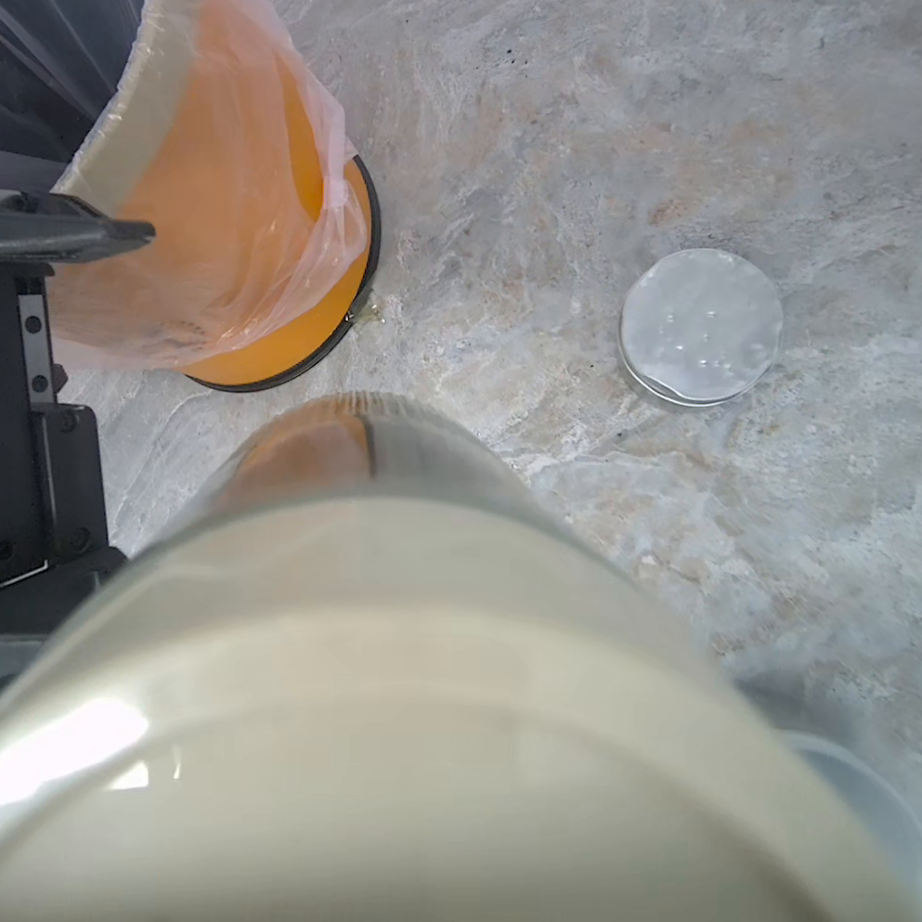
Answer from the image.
sensor-to-round silver lid at pixel [701, 324] distance - 35.2 cm.
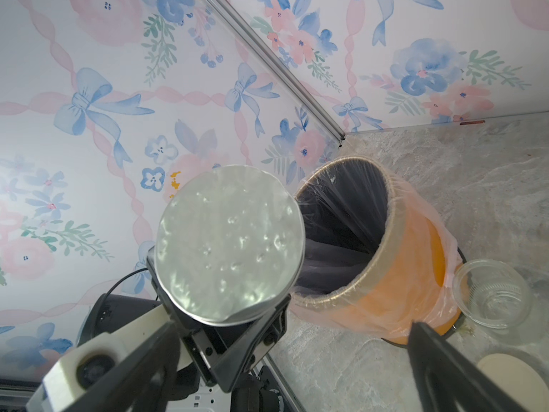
sensor-to-silver lid at pixel [229, 244] distance - 13.0 cm.
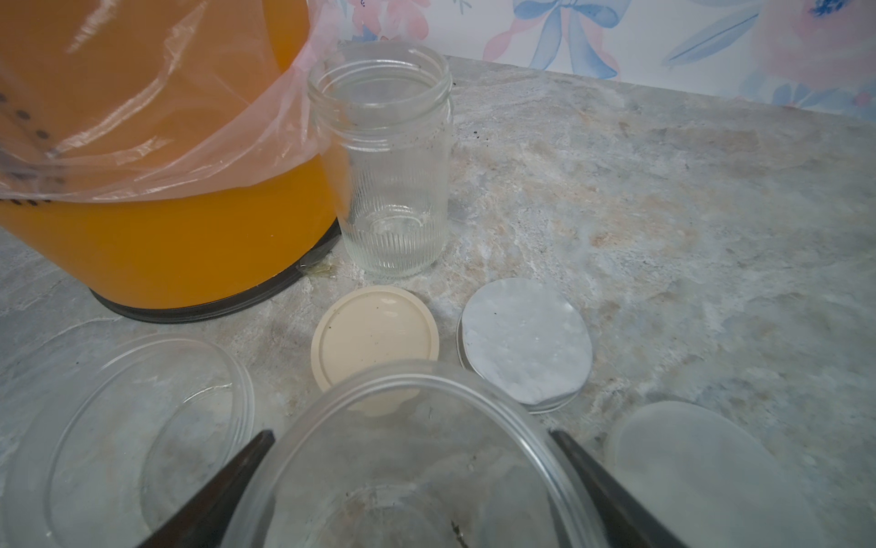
sensor-to-low wide jar at pixel [128, 428] distance - 18.2 cm.
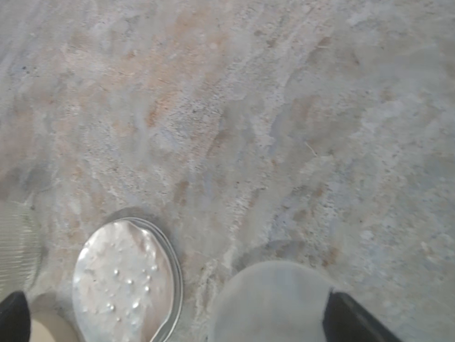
sensor-to-translucent lid at pixel [268, 316] distance - 17.8 cm.
